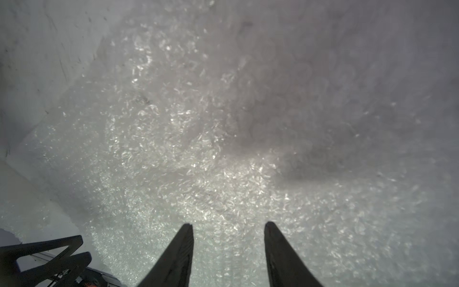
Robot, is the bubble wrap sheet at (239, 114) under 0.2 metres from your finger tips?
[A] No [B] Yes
[B] Yes
